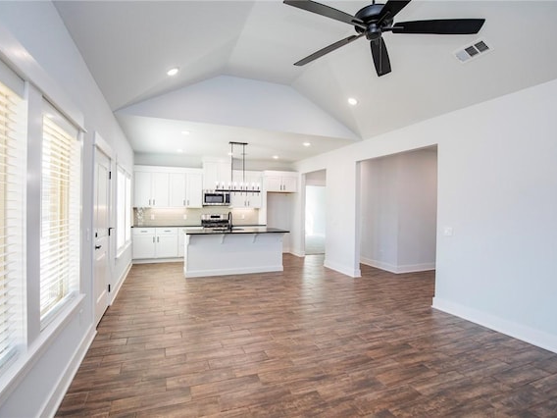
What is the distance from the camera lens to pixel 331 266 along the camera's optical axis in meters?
6.89

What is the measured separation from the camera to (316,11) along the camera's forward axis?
2181 millimetres

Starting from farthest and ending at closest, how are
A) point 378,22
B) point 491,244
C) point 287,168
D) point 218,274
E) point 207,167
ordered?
point 287,168 → point 207,167 → point 218,274 → point 491,244 → point 378,22

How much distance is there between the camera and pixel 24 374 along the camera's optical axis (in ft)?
5.06

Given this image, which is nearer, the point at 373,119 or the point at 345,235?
the point at 373,119

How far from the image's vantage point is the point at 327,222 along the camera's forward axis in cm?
717

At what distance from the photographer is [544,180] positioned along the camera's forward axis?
324 centimetres

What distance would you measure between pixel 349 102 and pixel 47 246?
4.46 meters

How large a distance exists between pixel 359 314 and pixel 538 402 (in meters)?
1.91

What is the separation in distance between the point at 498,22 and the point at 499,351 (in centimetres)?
325

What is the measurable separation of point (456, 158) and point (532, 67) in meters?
1.28

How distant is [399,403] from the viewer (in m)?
2.20

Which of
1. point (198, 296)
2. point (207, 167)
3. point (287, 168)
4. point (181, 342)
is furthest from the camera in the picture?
point (287, 168)

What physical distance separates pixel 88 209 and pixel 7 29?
191 cm

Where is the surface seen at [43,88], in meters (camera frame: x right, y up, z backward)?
(-1.43, 0.73, -1.73)

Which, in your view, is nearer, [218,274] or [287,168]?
[218,274]

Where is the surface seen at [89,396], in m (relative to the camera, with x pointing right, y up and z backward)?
(-1.40, -1.39, -2.13)

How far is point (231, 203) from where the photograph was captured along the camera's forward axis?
8089mm

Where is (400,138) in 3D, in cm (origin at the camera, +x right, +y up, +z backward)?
(206, 119, -505)

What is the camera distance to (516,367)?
279 cm

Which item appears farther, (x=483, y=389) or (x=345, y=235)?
(x=345, y=235)

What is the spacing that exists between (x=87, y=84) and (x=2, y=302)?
2.24 meters

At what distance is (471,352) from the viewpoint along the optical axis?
3.04 m
